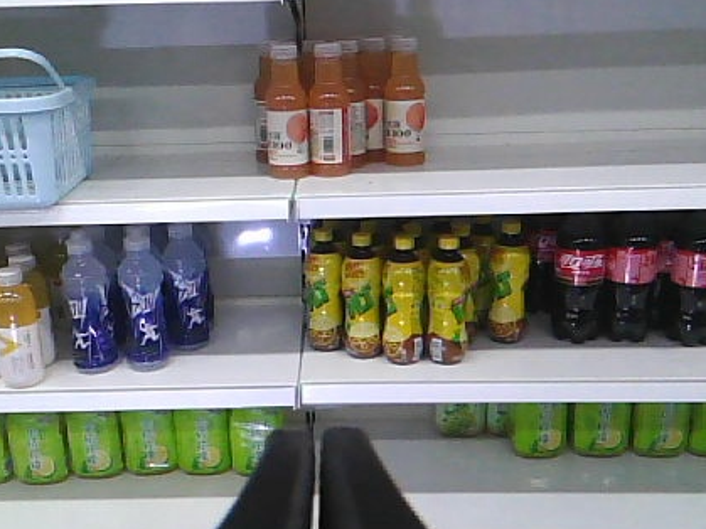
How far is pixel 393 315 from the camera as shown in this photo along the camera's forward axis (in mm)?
1307

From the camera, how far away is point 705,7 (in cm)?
142.7

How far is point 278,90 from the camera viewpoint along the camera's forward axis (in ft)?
4.093

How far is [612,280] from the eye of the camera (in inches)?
54.09

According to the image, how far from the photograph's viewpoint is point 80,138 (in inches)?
49.65

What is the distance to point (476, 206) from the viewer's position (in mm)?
1176

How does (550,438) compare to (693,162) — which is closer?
(693,162)

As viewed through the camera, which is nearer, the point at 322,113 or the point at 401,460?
the point at 322,113

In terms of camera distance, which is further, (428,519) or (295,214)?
(428,519)

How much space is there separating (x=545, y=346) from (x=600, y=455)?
0.294 metres

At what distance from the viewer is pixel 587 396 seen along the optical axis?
1.277m

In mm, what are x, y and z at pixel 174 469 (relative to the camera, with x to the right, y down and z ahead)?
(-328, 376, 1508)

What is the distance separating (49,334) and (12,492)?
33.2cm

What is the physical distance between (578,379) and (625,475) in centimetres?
30.9

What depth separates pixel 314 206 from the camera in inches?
46.25

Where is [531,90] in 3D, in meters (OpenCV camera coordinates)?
(0.309, -0.303, 1.472)

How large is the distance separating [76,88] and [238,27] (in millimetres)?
347

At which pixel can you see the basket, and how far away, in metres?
[4,140], 1.099 metres
